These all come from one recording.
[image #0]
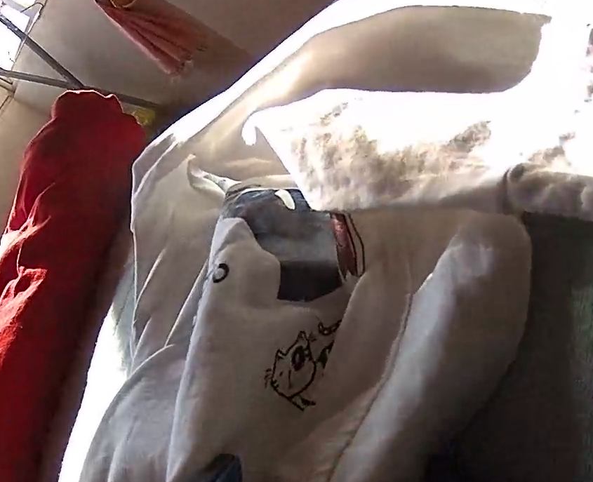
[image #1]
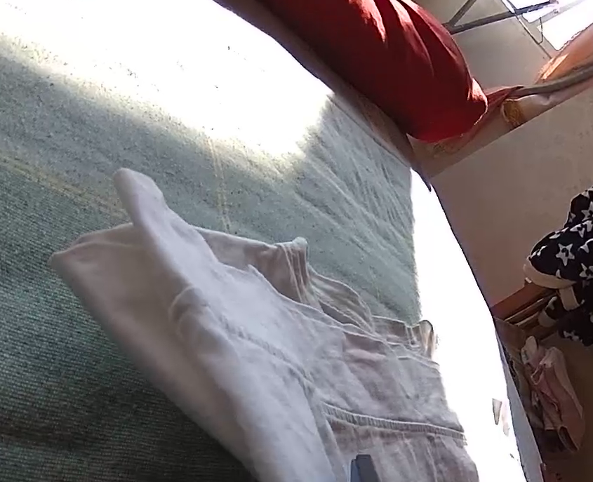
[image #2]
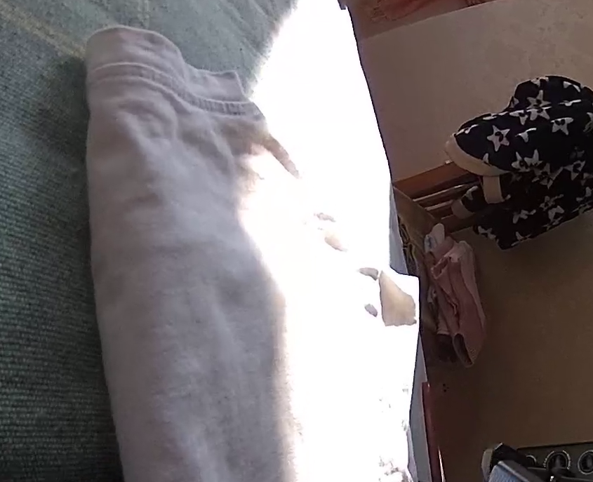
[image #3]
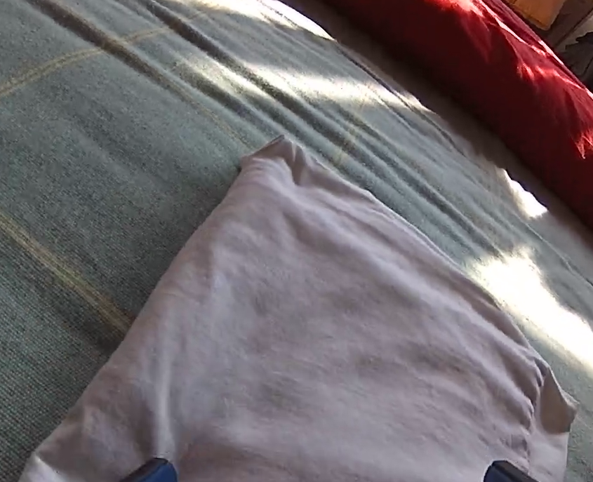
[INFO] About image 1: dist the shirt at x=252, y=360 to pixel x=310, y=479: 32 mm.
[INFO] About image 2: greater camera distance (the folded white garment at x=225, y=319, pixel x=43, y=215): The folded white garment at x=225, y=319.
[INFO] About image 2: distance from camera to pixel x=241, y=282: 172 mm.
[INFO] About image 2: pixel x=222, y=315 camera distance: 154 mm.
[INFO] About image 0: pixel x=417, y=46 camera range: 224 mm.
